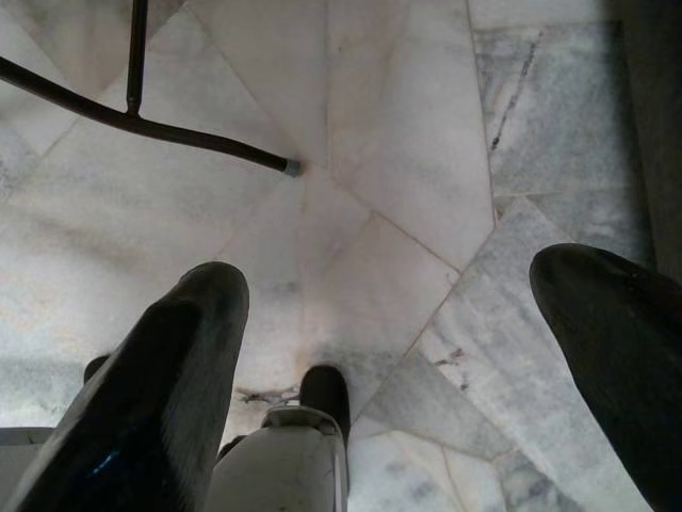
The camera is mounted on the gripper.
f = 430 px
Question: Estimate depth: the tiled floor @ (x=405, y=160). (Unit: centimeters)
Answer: around 67.2 centimeters

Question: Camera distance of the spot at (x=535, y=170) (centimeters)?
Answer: around 67.3 centimeters

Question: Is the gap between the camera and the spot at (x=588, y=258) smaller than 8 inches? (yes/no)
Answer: yes

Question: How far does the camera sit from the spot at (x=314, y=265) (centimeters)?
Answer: around 64.8 centimeters

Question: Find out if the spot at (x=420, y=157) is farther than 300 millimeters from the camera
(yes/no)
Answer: yes

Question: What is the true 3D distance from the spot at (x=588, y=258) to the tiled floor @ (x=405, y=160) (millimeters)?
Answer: around 607 millimeters

